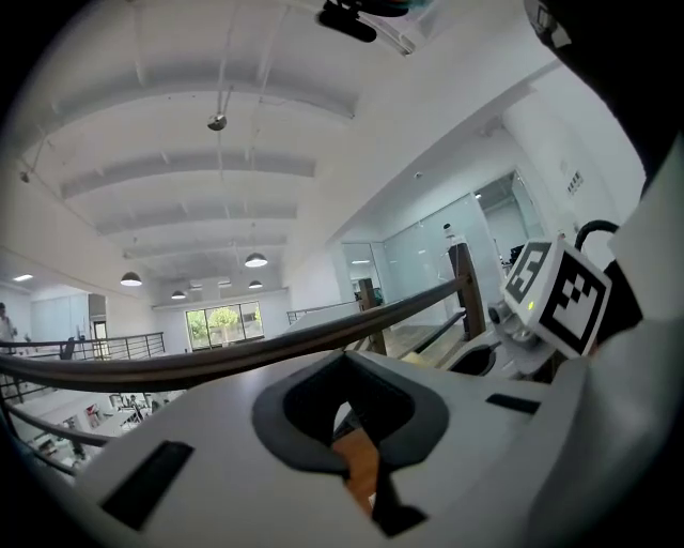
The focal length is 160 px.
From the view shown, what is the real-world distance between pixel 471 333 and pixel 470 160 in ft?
9.91

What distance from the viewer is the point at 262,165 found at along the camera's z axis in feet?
7.86

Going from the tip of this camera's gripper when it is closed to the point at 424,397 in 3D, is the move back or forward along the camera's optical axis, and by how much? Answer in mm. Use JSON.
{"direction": "back", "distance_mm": 59}

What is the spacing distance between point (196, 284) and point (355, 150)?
19.573 feet

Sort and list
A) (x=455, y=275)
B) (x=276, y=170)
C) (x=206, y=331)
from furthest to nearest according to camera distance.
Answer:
(x=206, y=331)
(x=276, y=170)
(x=455, y=275)

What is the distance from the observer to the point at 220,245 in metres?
3.84

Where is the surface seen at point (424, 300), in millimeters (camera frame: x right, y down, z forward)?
(378, 121, 685)

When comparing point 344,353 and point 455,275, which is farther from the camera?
point 455,275

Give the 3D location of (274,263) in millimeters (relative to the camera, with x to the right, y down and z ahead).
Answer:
(-2637, -389, 5952)

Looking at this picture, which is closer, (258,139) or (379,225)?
(258,139)

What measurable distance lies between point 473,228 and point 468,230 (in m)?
0.11

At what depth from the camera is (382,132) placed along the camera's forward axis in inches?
58.63

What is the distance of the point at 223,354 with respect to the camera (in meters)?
0.29

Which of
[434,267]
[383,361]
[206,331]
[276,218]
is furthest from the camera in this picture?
[206,331]

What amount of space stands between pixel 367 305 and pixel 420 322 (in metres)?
2.11

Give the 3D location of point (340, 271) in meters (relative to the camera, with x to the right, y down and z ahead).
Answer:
(-0.039, -0.053, 3.374)

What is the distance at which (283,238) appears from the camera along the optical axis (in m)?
4.94

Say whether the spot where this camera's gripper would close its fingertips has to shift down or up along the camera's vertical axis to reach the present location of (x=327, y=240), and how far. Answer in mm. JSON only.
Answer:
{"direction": "up", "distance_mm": 669}

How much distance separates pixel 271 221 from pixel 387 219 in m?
2.98

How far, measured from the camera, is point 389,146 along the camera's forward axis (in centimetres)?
146.2

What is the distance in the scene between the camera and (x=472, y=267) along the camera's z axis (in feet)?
3.72

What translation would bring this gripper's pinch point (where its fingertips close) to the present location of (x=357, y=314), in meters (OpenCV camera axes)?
(0.042, 0.078, 0.402)

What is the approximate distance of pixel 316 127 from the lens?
2048 millimetres

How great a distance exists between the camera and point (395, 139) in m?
1.38

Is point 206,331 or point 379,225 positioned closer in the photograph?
point 379,225

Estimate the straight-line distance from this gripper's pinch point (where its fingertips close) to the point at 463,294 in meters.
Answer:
1.23
